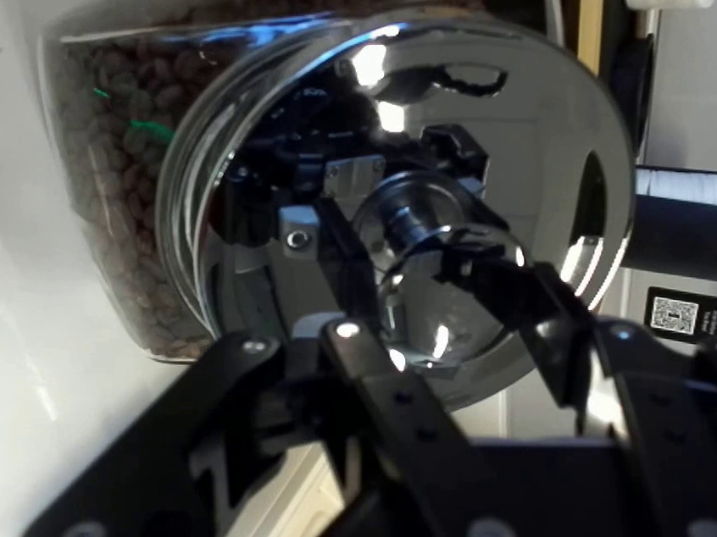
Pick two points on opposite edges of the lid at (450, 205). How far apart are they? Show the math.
Real span ≈ 14.5 cm
Endpoints: (184, 122), (619, 258)
Span in pixels = √((619 − 184)² + (258 − 122)²) = 456 px
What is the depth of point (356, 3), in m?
0.205
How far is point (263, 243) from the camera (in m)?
0.183
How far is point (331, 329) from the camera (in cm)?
12.2
